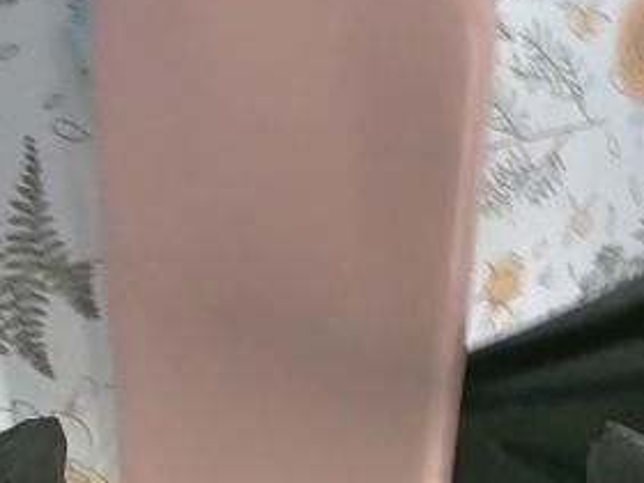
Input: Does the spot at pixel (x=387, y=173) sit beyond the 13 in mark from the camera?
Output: No.
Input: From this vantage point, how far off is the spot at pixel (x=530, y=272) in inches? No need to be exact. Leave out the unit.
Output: 13
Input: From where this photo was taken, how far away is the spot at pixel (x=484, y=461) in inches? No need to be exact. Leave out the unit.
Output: 7
